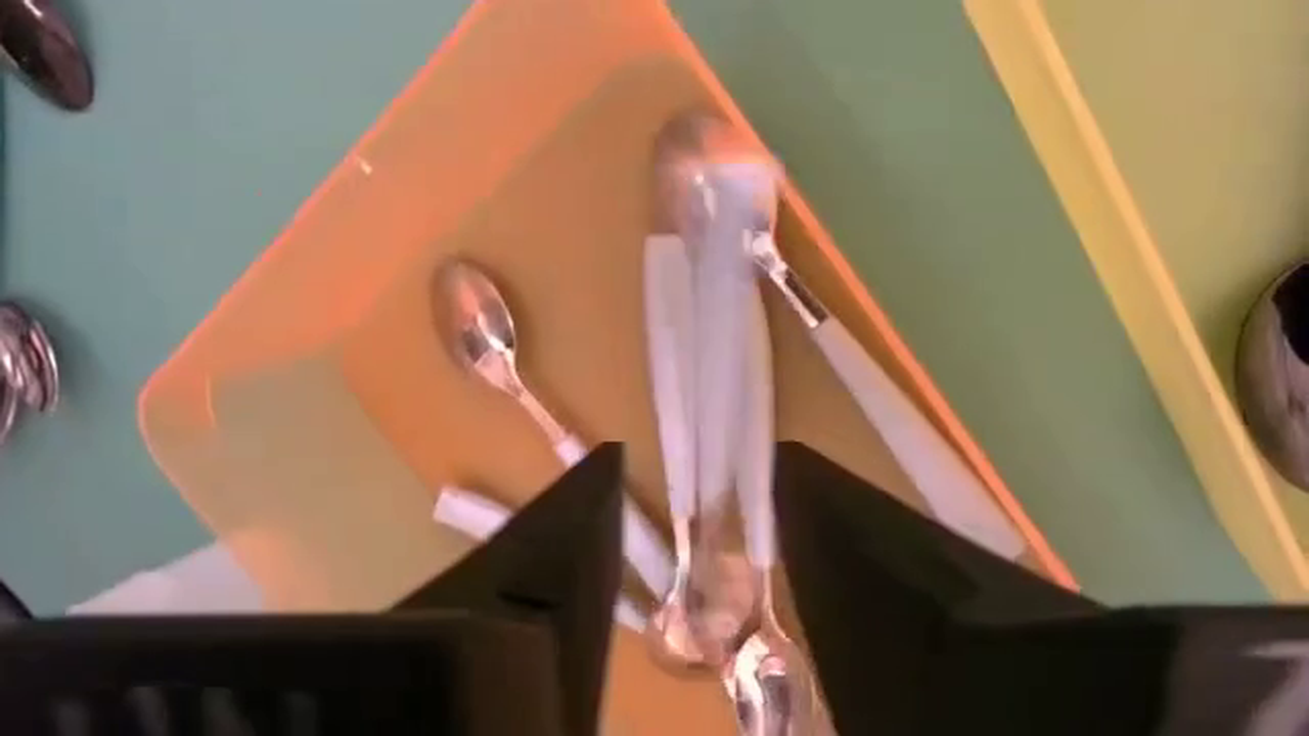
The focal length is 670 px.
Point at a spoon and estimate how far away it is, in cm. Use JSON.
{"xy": [1275, 334], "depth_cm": 15.1}
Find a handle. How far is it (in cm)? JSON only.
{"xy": [962, 501], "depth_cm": 18.5}
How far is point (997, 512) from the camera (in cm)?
18.3
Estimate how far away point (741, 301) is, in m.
0.185
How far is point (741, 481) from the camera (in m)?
0.199
